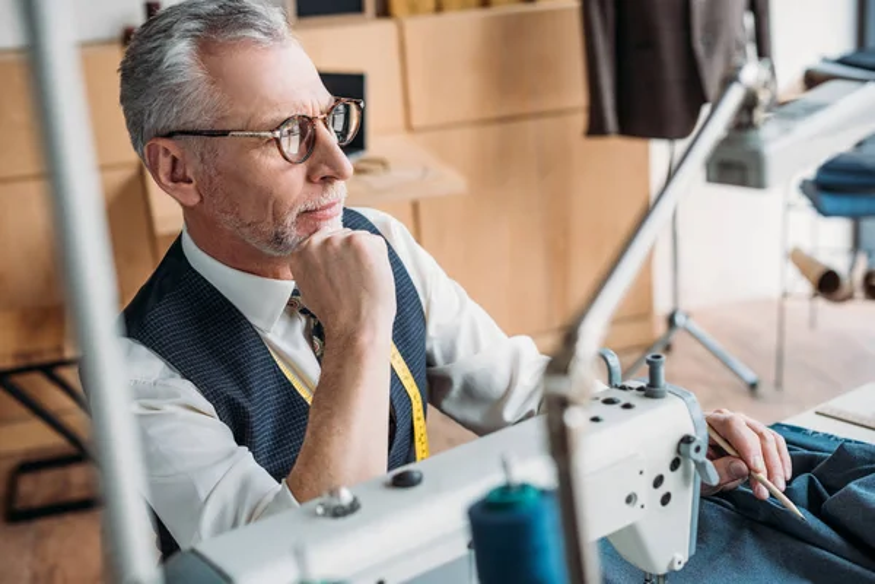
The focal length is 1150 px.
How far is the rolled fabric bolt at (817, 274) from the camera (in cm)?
313.1
